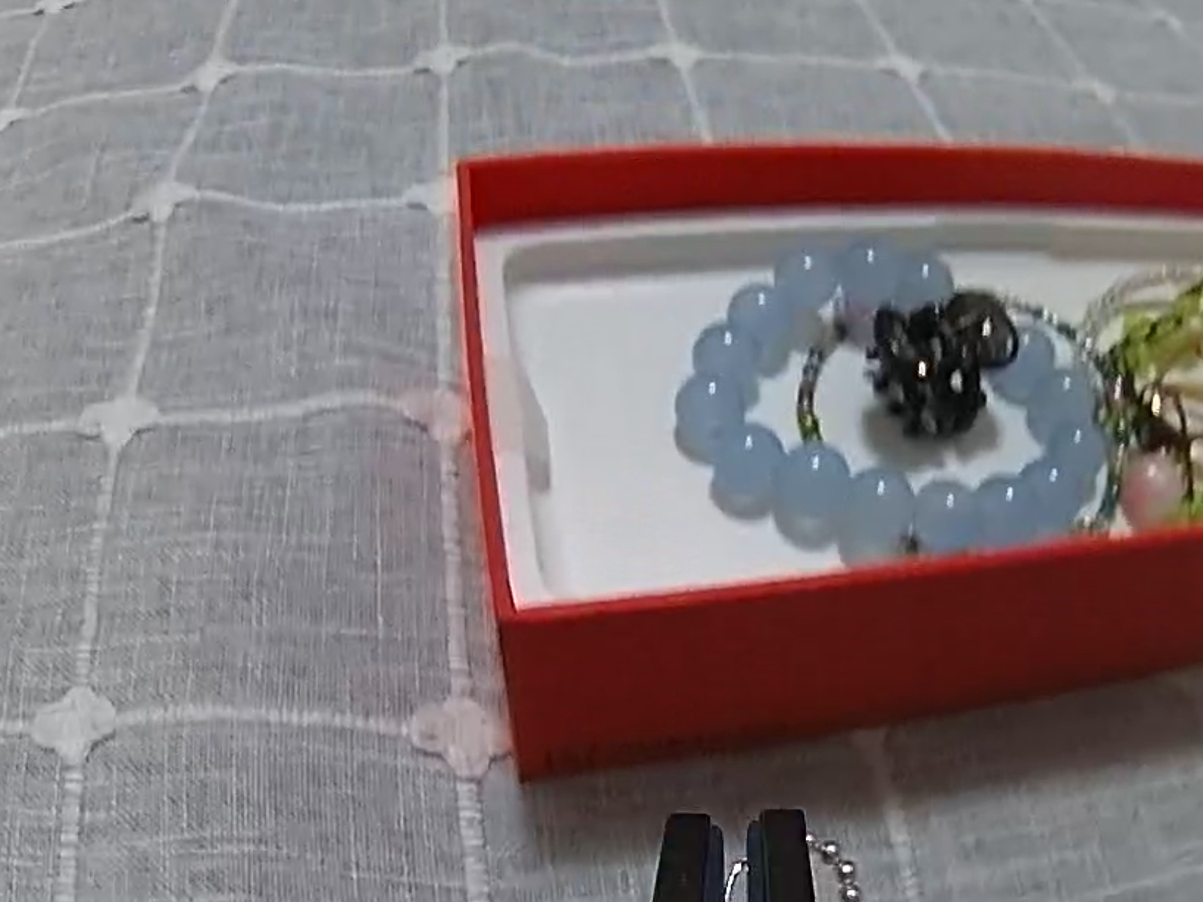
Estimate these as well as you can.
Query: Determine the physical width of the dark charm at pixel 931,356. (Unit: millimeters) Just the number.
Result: 25
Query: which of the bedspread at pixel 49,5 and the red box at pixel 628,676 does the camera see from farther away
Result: bedspread
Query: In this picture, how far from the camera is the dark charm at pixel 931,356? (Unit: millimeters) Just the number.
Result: 176
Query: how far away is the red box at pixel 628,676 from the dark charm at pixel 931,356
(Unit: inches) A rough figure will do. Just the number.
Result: 3
